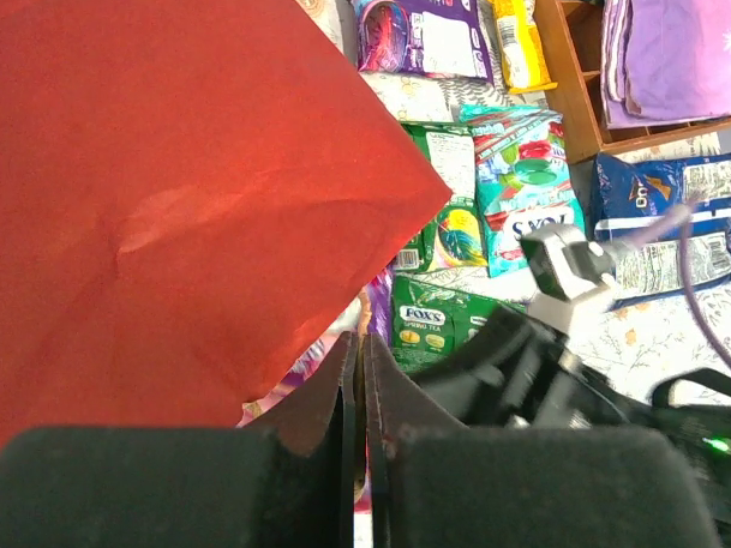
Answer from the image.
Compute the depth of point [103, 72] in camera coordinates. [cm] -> Somewhere near 23.3 centimetres.
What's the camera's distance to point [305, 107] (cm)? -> 25.9 centimetres.
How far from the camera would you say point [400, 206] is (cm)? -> Close to 24.5 centimetres.
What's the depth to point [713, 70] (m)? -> Depth: 0.560 metres.
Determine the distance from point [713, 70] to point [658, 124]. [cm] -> 11.1 centimetres or so.
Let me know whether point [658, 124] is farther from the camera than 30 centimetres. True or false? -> true
